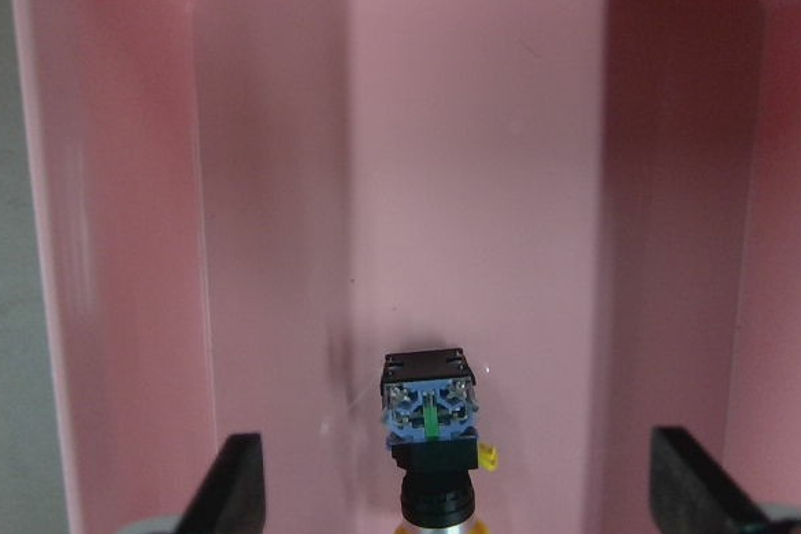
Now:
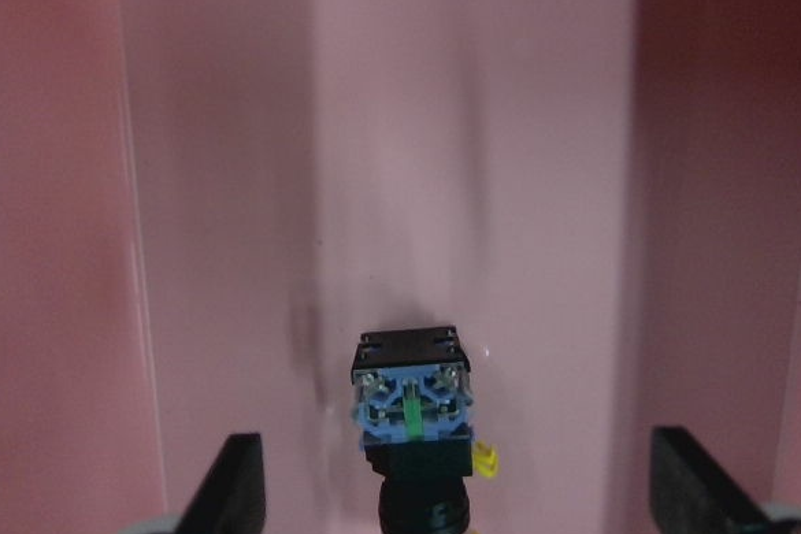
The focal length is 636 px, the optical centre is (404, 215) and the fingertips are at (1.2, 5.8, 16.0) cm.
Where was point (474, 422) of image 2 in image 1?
[478, 426]
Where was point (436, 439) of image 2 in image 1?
[449, 439]
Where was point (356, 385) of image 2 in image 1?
[385, 396]
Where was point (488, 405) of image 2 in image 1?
[489, 412]
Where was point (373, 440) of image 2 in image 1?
[398, 440]
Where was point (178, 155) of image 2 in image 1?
[239, 210]
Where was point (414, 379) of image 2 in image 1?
[431, 391]
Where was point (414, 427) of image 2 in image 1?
[431, 430]
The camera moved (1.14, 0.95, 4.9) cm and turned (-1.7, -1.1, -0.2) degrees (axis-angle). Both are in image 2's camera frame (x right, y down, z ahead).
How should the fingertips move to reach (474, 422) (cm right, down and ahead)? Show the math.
In image 1: (478, 426)
Lens distortion: small
Corrected for the turn = (478, 426) rotated by (1.7, 1.1, 0.2) degrees = (489, 406)
Disparity in y = 406 - 422 = -16 px
Pixels from centre = 406 - 215 = 191 px
Depth = (focal length * move down - pixels from centre * move ahead) / disparity = (636 * 0.95 - 191 * 4.9) / (-16) = (604.2 - 935.9) / (-16) = -331.7 / (-16) = 20.7 cm
Right of the camera = (x - centre x) * depth / focal length = (474 - 404) * 20.7 / 636 = 2.3 cm
Down from the camera = (y - centre y) * depth / focal length = (422 - 215) * 20.7 / 636 = 6.7 cm
Offset = (right, down, depth) - fingertips = (2.3, 6.7, 20.7) - (1.2, 5.8, 16.0) = (1.1, 0.9, 4.7) cm
Would the fingertips close on that exact spot? no
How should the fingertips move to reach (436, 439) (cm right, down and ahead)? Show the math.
In image 1: (449, 439)
Lens distortion: small
Corrected for the turn = (449, 439) rotated by (1.7, 1.1, 0.2) degrees = (460, 418)
Disparity in x = 460 - 436 = 24 px
Pixels from centre = 460 - 404 = 56 px
Depth = (focal length * move right - pixels from centre * move ahead) / disparity = (636 * 1.14 - 56 * 4.9) / 24 = (725.04 - 274.4) / 24 = 450.64 / 24 = 18.8 cm
Right of the camera = (x - centre x) * depth / focal length = (436 - 404) * 18.8 / 636 = 0.9 cm
Down from the camera = (y - centre y) * depth / focal length = (439 - 215) * 18.8 / 636 = 6.6 cm
Offset = (right, down, depth) - fingertips = (0.9, 6.6, 18.8) - (1.2, 5.8, 16.0) = (-0.3, 0.8, 2.8) cm
Would the fingertips close on that exact spot? no
